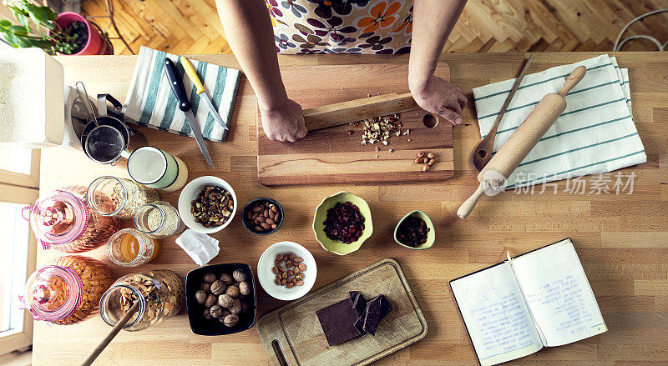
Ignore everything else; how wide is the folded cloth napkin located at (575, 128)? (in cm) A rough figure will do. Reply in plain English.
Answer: Edge to edge, the folded cloth napkin located at (575, 128) spans 33 centimetres.
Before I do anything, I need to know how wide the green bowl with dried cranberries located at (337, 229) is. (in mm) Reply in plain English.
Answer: The real-world width of the green bowl with dried cranberries located at (337, 229) is close to 125 millimetres.
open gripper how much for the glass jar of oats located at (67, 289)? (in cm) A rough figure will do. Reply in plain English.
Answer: The glass jar of oats located at (67, 289) is approximately 12 centimetres in width.
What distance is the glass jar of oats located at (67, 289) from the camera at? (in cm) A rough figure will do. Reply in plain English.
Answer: In this image, the depth of the glass jar of oats located at (67, 289) is roughly 82 centimetres.
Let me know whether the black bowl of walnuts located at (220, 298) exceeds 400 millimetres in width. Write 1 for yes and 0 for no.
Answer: 0
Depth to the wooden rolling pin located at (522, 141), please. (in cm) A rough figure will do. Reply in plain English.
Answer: The camera sees the wooden rolling pin located at (522, 141) at a depth of 88 centimetres.
